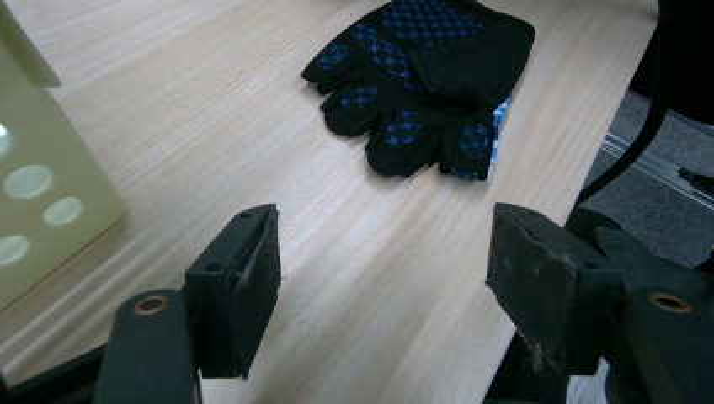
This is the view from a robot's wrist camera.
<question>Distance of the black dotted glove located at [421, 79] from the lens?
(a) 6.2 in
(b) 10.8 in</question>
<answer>a</answer>
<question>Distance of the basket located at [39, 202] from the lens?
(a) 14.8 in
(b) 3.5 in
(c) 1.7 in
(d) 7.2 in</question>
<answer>b</answer>
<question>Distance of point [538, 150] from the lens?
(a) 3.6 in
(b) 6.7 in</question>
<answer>b</answer>
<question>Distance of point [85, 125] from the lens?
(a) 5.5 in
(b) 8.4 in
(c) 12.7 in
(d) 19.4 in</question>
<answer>a</answer>
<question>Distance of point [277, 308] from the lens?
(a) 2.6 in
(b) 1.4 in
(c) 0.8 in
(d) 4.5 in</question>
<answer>d</answer>
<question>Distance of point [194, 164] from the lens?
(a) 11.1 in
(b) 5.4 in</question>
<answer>b</answer>
